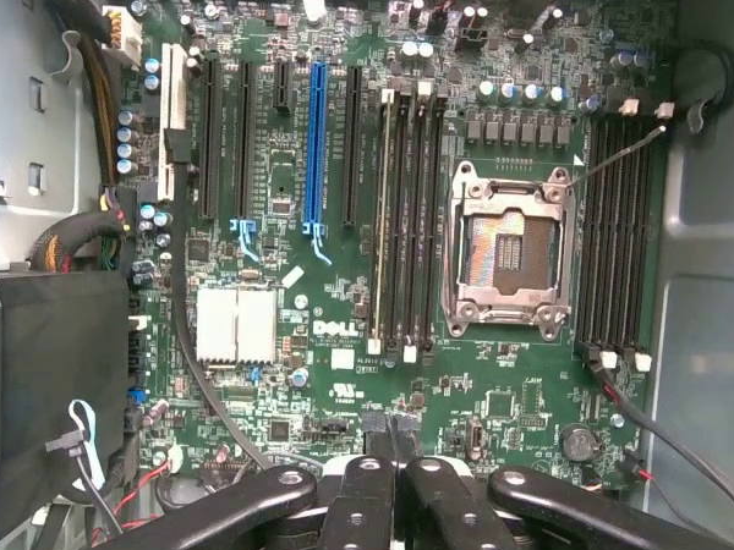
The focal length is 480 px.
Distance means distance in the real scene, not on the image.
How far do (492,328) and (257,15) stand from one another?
0.231m

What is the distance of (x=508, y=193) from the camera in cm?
28.3

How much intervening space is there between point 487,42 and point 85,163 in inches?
9.42

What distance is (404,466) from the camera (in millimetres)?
114

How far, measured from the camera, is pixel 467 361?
0.958 ft

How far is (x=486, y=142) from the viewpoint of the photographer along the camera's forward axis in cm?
28.4

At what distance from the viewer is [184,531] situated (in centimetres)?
8.0

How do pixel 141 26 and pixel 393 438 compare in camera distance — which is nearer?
pixel 393 438

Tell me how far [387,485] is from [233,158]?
0.759 feet

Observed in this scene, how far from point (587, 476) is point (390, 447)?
0.227 meters

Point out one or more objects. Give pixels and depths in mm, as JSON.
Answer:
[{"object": "board", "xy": [279, 163], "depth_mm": 284}, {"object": "open CPU socket", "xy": [510, 243], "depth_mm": 287}]

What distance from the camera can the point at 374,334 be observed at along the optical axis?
0.280 m

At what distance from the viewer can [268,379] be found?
290mm

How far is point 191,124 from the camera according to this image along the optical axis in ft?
0.924

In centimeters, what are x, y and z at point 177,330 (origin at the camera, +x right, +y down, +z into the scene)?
(-11.1, 3.3, 28.0)

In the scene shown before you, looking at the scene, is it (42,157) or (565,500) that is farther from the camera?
(42,157)

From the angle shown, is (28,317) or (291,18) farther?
(291,18)

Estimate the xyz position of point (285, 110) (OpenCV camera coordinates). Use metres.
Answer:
(-0.047, -0.096, 0.280)
